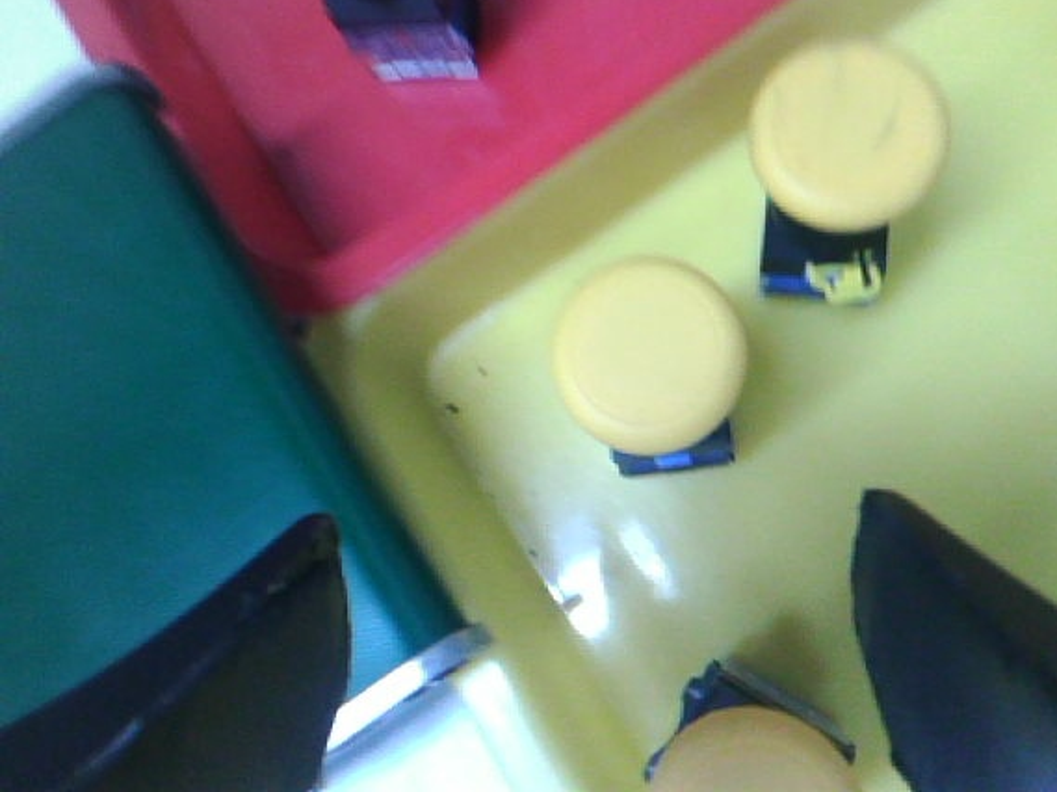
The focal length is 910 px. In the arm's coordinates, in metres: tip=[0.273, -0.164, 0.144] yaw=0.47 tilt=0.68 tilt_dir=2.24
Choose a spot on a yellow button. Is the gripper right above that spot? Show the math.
Yellow button: at (749, 746)
Where the gripper would land: (690, 592)
Gap right in the image ~ 0.015 m
Gap up in the image ~ -0.026 m
Image right, in the arm's axes = (cos(yaw), sin(yaw)) = (cos(0.47), sin(0.47)) = (0.892, 0.453)
Image up, in the arm's axes = (-sin(yaw), cos(yaw)) = (-0.453, 0.892)
Move = gap right * image right + gap up * image up = 0.015 * (0.892, 0.453) + (-0.026) * (-0.453, 0.892) = (0.025, -0.016) m
Goal = tip + move = (0.273, -0.164) + (0.025, -0.016) = (0.298, -0.180) m
Distance to move = sqrt(0.025**2 + (-0.016)**2) = 0.030 m
Lined up (within 0.02 m)? 0.030 >= 0.02, so no
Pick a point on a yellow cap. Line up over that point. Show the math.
Yellow cap: at (848, 121)
Where the gripper would land: (690, 592)
Gap right in the image ~ 0.042 m
Gap up in the image ~ 0.086 m
Image right, in the arm's axes = (cos(yaw), sin(yaw)) = (cos(0.47), sin(0.47)) = (0.892, 0.453)
Image up, in the arm's axes = (-sin(yaw), cos(yaw)) = (-0.453, 0.892)
Move = gap right * image right + gap up * image up = 0.042 * (0.892, 0.453) + 0.086 * (-0.453, 0.892) = (-0.001, 0.096) m
Goal = tip + move = (0.273, -0.164) + (-0.001, 0.096) = (0.272, -0.068) m
Distance to move = sqrt((-0.001)**2 + 0.096**2) = 0.096 m
Lined up to begin with (within 0.02 m)? 0.096 >= 0.02, so no
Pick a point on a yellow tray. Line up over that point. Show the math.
Yellow tray: at (1009, 387)
Where the gripper would land: (690, 592)
Gap right in the image ~ 0.084 m
Gap up in the image ~ 0.048 m
Image right, in the arm's axes = (cos(yaw), sin(yaw)) = (cos(0.47), sin(0.47)) = (0.892, 0.453)
Image up, in the arm's axes = (-sin(yaw), cos(yaw)) = (-0.453, 0.892)
Move = gap right * image right + gap up * image up = 0.084 * (0.892, 0.453) + 0.048 * (-0.453, 0.892) = (0.053, 0.081) m
Goal = tip + move = (0.273, -0.164) + (0.053, 0.081) = (0.326, -0.083) m
Distance to move = sqrt(0.053**2 + 0.081**2) = 0.097 m
Lined up to begin with (within 0.02 m)? 0.097 >= 0.02, so no
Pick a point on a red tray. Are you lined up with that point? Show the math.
Red tray: at (340, 173)
Where the gripper would land: (690, 592)
Gap right in the image ~ -0.098 m
Gap up in the image ~ 0.124 m
Image right, in the arm's axes = (cos(yaw), sin(yaw)) = (cos(0.47), sin(0.47)) = (0.892, 0.453)
Image up, in the arm's axes = (-sin(yaw), cos(yaw)) = (-0.453, 0.892)
Move = gap right * image right + gap up * image up = -0.098 * (0.892, 0.453) + 0.124 * (-0.453, 0.892) = (-0.144, 0.066) m
Goal = tip + move = (0.273, -0.164) + (-0.144, 0.066) = (0.129, -0.098) m
Distance to move = sqrt((-0.144)**2 + 0.066**2) = 0.158 m
Lined up (within 0.02 m)? 0.158 >= 0.02, so no
